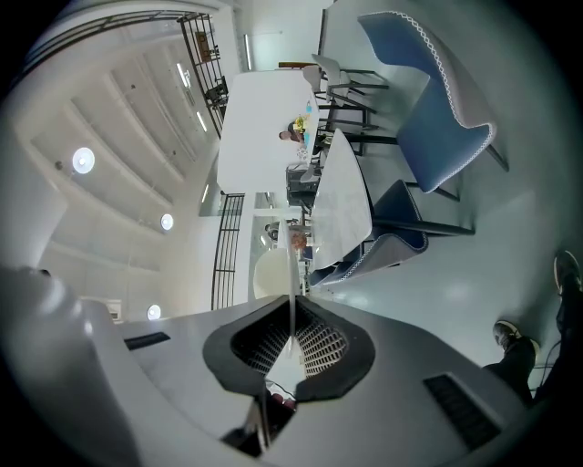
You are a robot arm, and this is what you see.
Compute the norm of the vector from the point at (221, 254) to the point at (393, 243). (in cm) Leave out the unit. 512.3
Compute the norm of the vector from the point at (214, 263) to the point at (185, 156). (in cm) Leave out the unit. 563.2
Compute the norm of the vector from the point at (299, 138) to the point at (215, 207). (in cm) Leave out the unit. 456.2
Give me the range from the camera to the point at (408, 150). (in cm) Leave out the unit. 48.8
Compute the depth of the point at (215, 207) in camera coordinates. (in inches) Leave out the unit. 214.8
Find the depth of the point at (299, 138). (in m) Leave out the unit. 2.687
